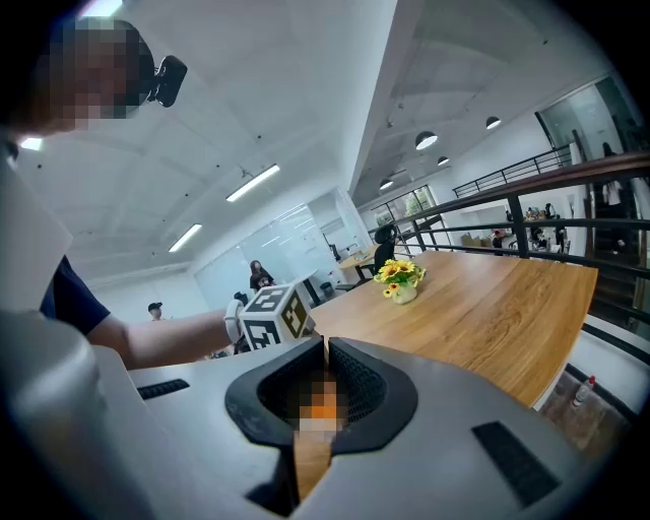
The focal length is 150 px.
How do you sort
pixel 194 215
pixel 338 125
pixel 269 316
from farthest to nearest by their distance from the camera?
pixel 194 215 > pixel 338 125 > pixel 269 316

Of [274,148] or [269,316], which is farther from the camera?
[274,148]

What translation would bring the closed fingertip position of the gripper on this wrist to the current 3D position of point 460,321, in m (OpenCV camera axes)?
(0.381, 0.118, 0.227)

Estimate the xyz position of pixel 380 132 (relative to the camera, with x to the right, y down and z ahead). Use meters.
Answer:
(1.404, -3.379, 3.236)

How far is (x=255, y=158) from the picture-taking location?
9.138 ft

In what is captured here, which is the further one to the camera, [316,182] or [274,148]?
[316,182]

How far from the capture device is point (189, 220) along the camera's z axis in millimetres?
3321

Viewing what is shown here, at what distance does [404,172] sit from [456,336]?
6.567 metres

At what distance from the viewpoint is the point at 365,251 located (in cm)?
227.4

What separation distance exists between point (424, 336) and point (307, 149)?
13.394 ft

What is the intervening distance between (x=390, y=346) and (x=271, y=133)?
3.569 meters

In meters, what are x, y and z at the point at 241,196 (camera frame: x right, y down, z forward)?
(-2.273, -1.702, 3.594)

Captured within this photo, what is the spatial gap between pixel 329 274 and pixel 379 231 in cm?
258.8

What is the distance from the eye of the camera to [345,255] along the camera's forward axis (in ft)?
17.621

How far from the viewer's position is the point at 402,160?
493.5 cm

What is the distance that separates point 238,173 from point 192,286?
3761 millimetres

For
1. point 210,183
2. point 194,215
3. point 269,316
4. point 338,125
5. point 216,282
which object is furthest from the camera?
point 216,282

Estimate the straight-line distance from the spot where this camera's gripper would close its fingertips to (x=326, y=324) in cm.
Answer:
71.4

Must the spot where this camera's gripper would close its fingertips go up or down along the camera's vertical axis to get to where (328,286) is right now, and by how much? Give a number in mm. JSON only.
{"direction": "down", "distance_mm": 597}

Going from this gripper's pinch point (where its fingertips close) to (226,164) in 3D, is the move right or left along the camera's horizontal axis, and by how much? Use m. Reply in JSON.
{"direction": "left", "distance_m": 2.057}

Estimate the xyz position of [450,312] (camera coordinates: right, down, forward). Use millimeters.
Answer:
(384, 161, 390)

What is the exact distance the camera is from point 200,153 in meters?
1.963

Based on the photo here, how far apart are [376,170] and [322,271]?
4.345m

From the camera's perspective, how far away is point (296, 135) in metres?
2.644

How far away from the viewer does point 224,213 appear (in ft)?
12.409

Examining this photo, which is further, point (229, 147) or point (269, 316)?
point (229, 147)

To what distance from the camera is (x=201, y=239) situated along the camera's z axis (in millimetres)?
3900
